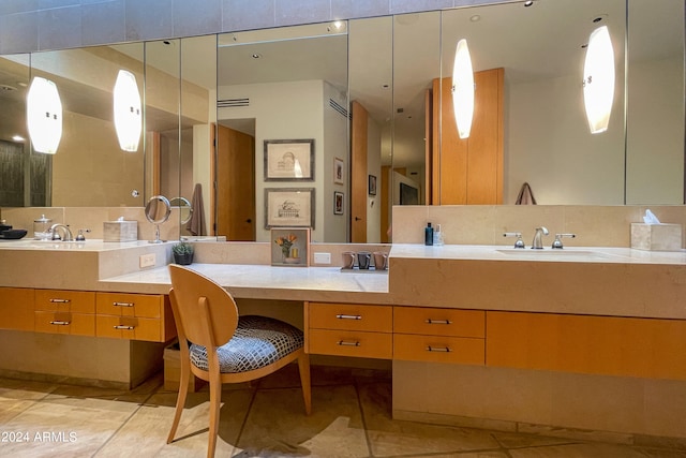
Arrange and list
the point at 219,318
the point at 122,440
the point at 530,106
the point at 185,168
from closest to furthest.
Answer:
the point at 219,318
the point at 122,440
the point at 530,106
the point at 185,168

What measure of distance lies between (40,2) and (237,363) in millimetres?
3123

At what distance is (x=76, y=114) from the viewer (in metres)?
2.38

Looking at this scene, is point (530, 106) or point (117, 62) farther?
point (117, 62)

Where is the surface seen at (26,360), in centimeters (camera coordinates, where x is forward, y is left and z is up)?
(203, 196, -82)

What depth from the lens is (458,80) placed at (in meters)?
1.95

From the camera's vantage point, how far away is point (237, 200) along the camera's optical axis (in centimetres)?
215

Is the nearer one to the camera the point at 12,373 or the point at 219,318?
the point at 219,318

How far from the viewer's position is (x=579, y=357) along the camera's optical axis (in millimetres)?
1252

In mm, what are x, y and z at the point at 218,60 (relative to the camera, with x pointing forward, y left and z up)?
(2188, 835, 1125)

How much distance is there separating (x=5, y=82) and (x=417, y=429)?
3666 mm

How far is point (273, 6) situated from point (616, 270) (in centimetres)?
236

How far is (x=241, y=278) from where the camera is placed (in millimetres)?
1680

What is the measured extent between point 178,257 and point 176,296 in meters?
0.86

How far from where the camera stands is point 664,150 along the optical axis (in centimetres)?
175

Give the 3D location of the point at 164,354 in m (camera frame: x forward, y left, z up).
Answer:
(1.92, 1.05, -0.74)

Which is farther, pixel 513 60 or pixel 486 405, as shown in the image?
pixel 513 60

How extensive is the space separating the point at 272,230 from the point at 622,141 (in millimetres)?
2054

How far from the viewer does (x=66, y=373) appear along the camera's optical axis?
199 cm

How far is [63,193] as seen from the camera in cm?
240

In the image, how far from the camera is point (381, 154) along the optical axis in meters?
2.03

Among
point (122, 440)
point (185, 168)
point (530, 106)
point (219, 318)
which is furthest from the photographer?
point (185, 168)

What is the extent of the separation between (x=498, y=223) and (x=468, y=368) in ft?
2.69
